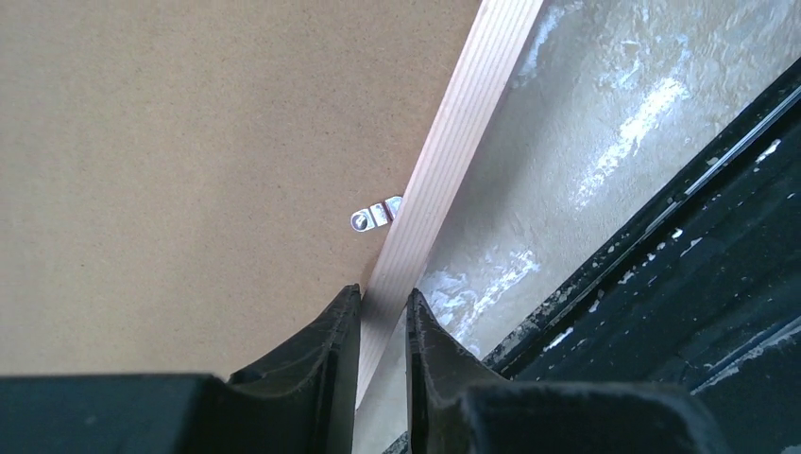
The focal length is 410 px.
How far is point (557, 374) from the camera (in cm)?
20.2
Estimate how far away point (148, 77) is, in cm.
18.6
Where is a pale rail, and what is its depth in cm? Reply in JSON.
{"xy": [453, 141], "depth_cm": 14.1}
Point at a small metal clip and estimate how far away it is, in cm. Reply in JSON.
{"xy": [376, 216], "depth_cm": 18.1}
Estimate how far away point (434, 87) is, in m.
0.161
